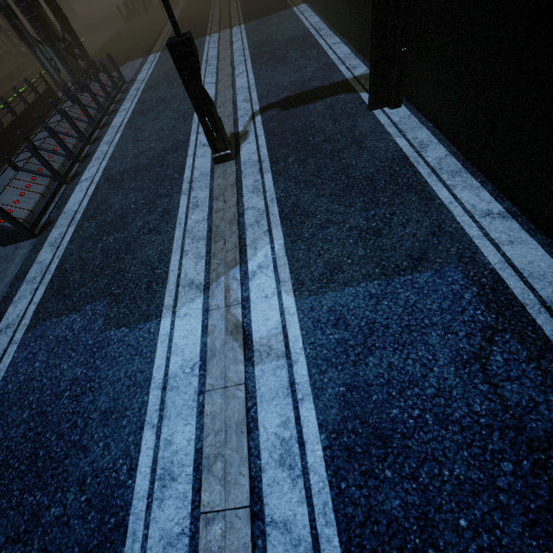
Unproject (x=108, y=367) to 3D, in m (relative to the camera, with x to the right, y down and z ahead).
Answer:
(-2.59, 1.41, 4.27)

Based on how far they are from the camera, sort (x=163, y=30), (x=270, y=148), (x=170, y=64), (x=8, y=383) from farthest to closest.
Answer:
(x=163, y=30)
(x=170, y=64)
(x=270, y=148)
(x=8, y=383)

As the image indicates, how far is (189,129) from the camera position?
881 centimetres

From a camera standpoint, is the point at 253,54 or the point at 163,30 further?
the point at 163,30

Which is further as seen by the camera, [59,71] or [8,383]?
[59,71]

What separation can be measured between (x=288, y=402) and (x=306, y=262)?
86.1 inches

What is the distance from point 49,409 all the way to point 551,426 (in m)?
6.22

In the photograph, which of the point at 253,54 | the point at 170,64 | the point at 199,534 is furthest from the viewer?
the point at 170,64

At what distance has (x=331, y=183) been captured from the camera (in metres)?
5.67

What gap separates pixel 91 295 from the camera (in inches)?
209

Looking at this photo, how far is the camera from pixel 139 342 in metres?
4.41

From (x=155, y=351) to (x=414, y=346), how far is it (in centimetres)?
367

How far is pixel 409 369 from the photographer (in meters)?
3.31

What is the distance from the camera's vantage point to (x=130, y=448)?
3.50m

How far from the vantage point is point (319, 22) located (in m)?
12.6

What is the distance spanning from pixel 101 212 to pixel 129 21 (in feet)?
102

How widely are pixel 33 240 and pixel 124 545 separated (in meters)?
7.11

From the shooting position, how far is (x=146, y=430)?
358 centimetres

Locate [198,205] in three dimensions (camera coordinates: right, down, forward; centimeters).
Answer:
(-177, -162, 627)

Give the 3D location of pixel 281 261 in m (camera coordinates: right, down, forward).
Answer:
(0.08, -0.26, 4.75)

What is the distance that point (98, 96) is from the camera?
11734 mm

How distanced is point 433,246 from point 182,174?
6.10 metres

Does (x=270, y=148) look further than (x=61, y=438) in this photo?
Yes
